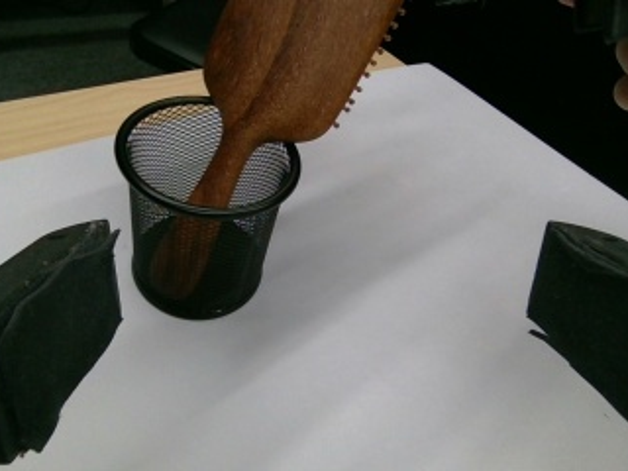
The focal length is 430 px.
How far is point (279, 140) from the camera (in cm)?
22.4
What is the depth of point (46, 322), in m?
0.067
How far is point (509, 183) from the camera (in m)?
0.432
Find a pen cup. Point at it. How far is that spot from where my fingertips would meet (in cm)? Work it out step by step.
Where the fingertips would meet: pixel (334, 243), depth: about 11.2 cm
Pen cup: pixel (169, 132), depth: about 23.2 cm
Ahead = object depth - fingertip depth = 23.2 - 11.2 = 12.0 cm
Right of the fingertips: about -7.9 cm
Down from the fingertips: about -5.8 cm
Total distance = sqrt(ahead^2 + right^2 + down^2) = sqrt(12.0^2 + (-7.9)^2 + (-5.8)^2) = 15.5 cm
